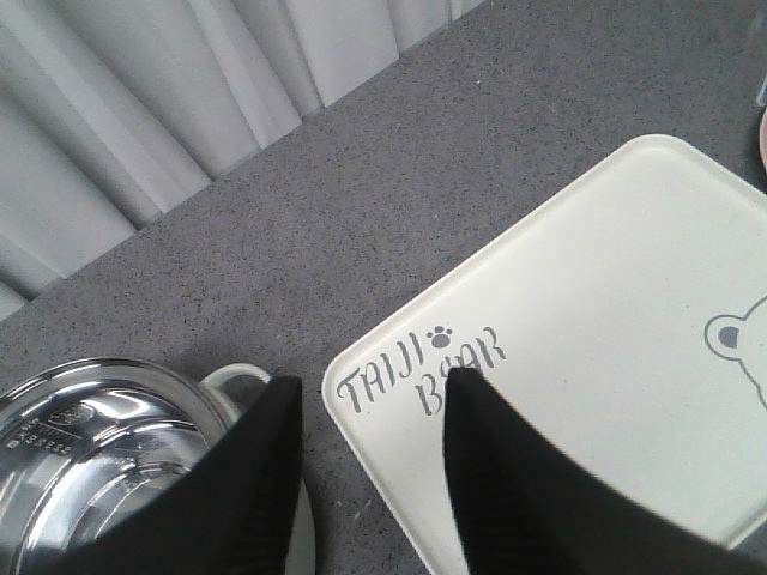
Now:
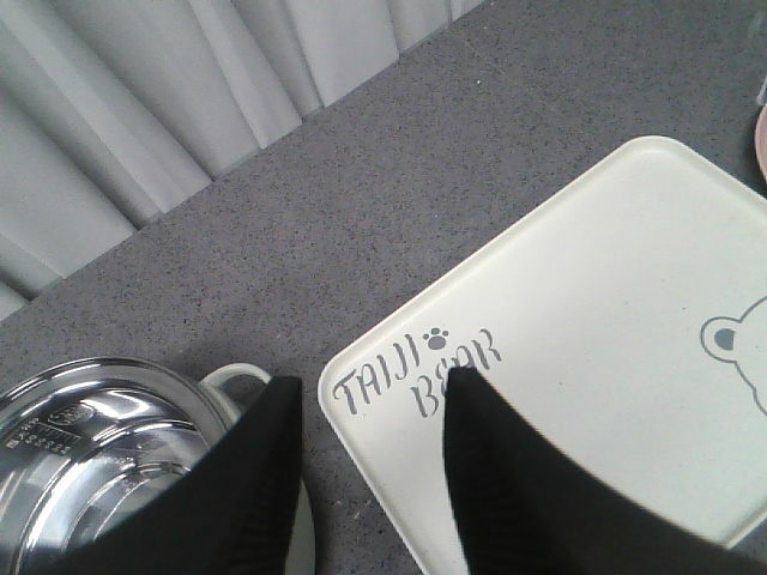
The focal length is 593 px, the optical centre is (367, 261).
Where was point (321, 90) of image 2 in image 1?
[321, 90]
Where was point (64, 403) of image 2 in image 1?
[64, 403]
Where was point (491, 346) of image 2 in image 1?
[495, 345]
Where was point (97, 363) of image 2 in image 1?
[97, 363]
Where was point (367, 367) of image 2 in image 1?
[371, 365]
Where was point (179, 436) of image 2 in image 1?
[179, 436]
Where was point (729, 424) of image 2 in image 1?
[731, 423]
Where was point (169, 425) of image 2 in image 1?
[169, 425]
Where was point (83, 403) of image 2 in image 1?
[83, 403]
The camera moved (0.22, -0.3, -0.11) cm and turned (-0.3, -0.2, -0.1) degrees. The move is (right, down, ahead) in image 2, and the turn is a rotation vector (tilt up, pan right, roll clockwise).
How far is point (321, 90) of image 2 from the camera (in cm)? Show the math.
Match in image 1: (321, 90)
Lens distortion: small
Corrected for the turn = (321, 90) rotated by (0.3, 0.2, 0.1) degrees = (323, 87)
Parallax in y = 87 - 90 = -3 px, too small to triangulate
Depth ≈ 65.4 cm
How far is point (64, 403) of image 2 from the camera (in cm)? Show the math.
Match in image 1: (64, 403)
Lens distortion: small
Corrected for the turn = (64, 403) rotated by (0.3, 0.2, 0.1) degrees = (67, 399)
Parallax in y = 399 - 403 = -4 px, too small to triangulate
Depth ≈ 41.8 cm
